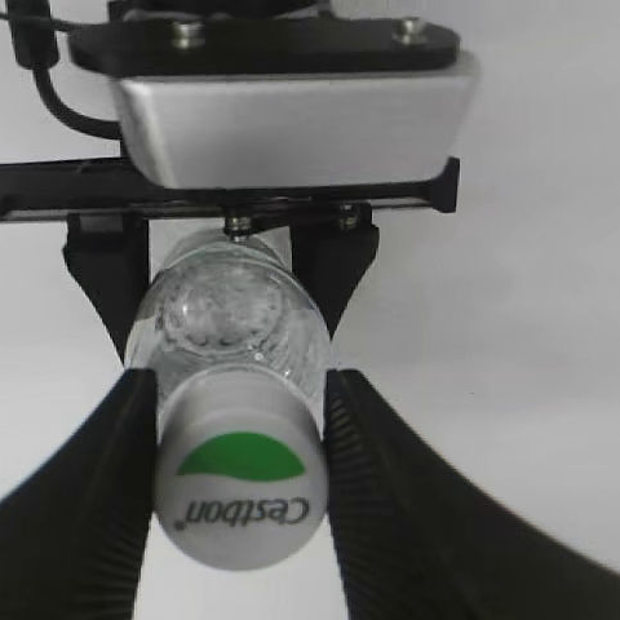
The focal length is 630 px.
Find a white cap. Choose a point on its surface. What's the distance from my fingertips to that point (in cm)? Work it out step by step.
Where the fingertips would meet: pixel (244, 419), depth ≈ 12.1 cm
White cap: pixel (242, 497), depth ≈ 10.2 cm
Ahead = object depth − fingertip depth = 10.2 − 12.1 = -1.9 cm
Right of the fingertips ≈ 0.0 cm
Down from the fingertips ≈ 0.9 cm
Straight-line distance = √(ahead² + right² + down²) = √((-1.9)² + 0.0² + 0.9²) = 2.1 cm
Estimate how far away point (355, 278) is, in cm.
21.2
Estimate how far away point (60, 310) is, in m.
0.284
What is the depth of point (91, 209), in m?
0.202
